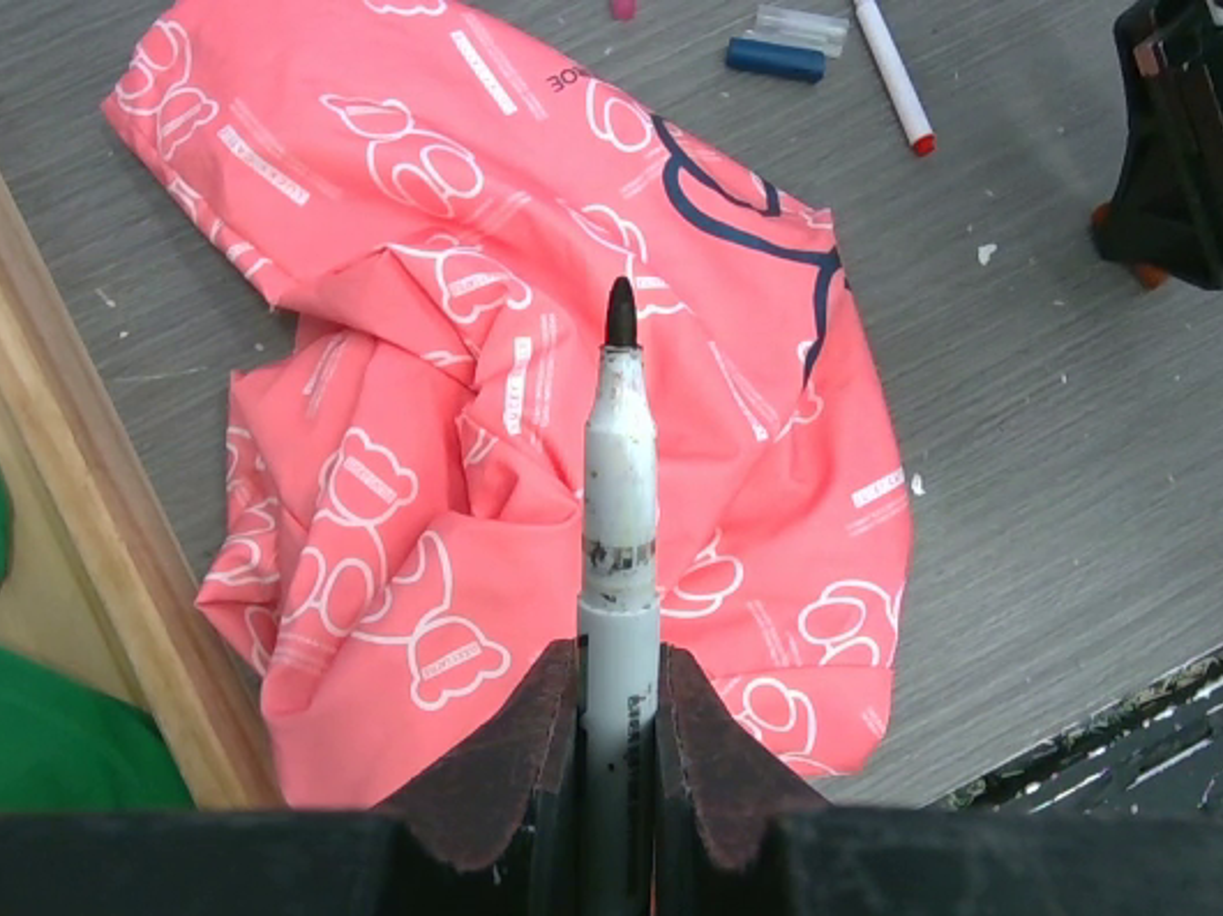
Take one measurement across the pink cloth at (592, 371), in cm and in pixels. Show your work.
Real size ≈ 25.0 cm
Edges: (229, 440), (860, 321)
Apparent size = sqrt((860 - 229)^2 + (440 - 321)^2) = 642 px
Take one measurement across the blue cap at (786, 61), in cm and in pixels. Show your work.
Real size ≈ 4.2 cm
Edges: (727, 51), (824, 68)
Apparent size = sqrt((824 - 727)^2 + (68 - 51)^2) = 98 px
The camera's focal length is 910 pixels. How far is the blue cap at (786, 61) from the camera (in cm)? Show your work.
Depth = focal length * real size / apparent size = 910 * 4.2 / 98 = 39.0 cm
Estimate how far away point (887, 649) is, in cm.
32.7
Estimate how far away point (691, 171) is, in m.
0.349
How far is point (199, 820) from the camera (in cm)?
3.5
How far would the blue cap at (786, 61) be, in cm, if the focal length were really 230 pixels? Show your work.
Depth = focal length * real size / apparent size = 230 * 4.2 / 98 = 9.9 cm
